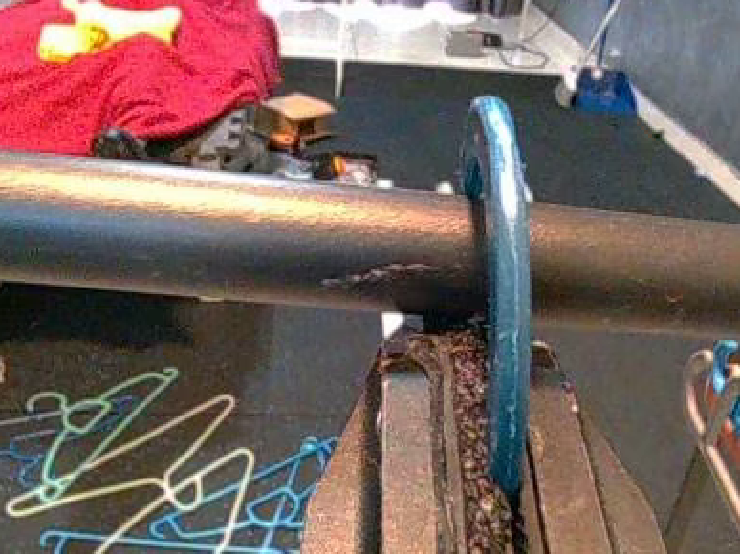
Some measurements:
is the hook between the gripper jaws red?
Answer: No, the hook is blue.
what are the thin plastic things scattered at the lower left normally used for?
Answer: They're hangers, used for hanging up clothes.
What distance is there between the surface at (253, 218) and the black rail at (109, 226) (centimetres)?
Answer: 1.9 centimetres.
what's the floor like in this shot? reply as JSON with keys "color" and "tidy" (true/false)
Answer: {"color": "black", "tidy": false}
